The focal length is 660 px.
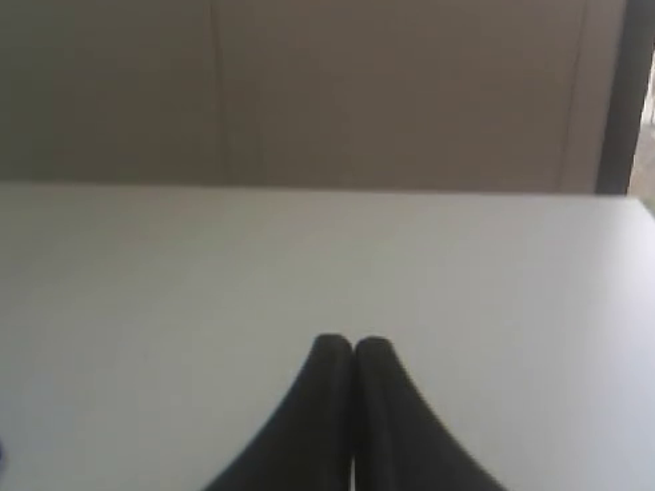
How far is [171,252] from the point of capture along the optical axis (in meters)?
0.613

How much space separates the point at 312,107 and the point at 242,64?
103mm

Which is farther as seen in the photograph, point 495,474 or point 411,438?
point 495,474

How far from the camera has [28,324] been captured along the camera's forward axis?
0.514 meters

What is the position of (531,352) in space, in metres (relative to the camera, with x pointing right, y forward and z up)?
(0.143, 0.460, -0.075)

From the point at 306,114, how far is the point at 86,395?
50.4 centimetres

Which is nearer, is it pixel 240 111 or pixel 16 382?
pixel 16 382

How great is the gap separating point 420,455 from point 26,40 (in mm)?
875

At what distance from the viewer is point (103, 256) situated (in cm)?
60.8

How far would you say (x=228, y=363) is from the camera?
0.462 metres

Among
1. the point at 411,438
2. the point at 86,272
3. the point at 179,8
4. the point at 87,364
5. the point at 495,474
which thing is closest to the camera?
the point at 411,438

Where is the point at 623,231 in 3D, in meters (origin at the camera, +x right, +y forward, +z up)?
(0.283, 0.623, 0.014)

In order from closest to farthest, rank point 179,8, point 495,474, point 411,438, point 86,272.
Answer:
point 411,438
point 495,474
point 86,272
point 179,8

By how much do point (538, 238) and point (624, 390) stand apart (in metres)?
0.219

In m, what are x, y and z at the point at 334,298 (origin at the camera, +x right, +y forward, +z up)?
(0.005, 0.533, -0.042)

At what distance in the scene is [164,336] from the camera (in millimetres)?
494

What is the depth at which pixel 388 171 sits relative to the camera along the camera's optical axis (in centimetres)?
87.7

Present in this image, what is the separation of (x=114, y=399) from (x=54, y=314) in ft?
0.421

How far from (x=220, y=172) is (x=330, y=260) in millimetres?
345

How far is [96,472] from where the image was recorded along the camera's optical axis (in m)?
0.378

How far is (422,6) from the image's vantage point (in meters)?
0.793

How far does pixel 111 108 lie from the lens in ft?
2.770

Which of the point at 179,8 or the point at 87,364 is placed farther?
the point at 179,8
